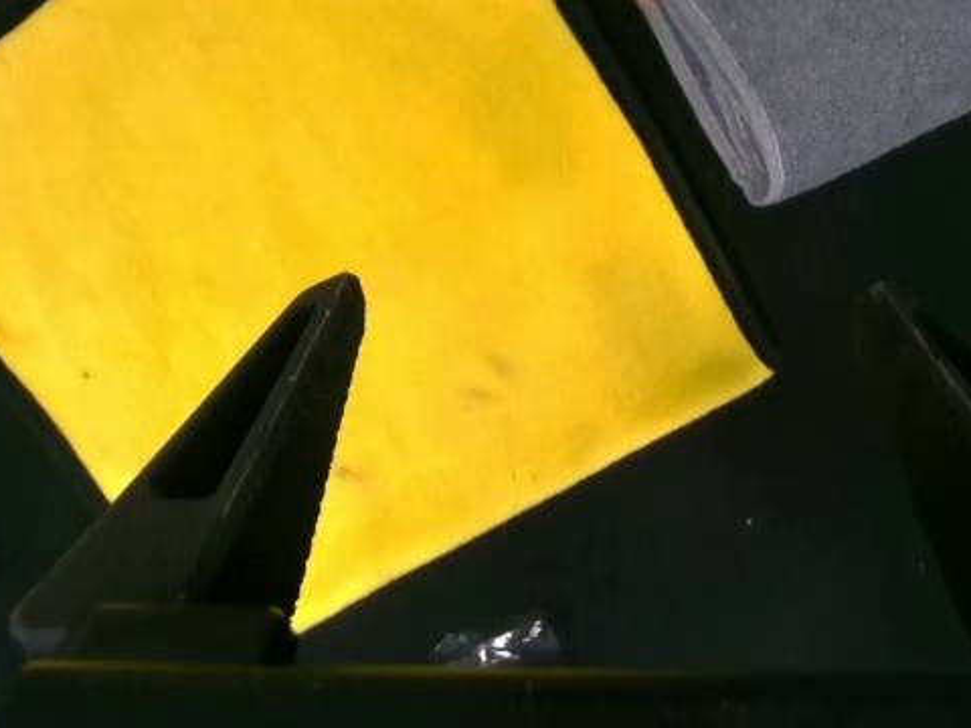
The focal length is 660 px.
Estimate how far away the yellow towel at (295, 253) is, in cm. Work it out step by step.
Real size ≈ 27.4 cm
Edge pixels: (39, 398), (599, 83)
Apparent size = √((599 - 39)² + (398 - 83)²) = 643 px
Distance = focal length · real size / apparent size = 660 · 27.4 / 643 = 28.1 cm
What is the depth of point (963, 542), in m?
0.091
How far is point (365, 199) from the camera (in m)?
0.262
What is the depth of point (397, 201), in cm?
26.2
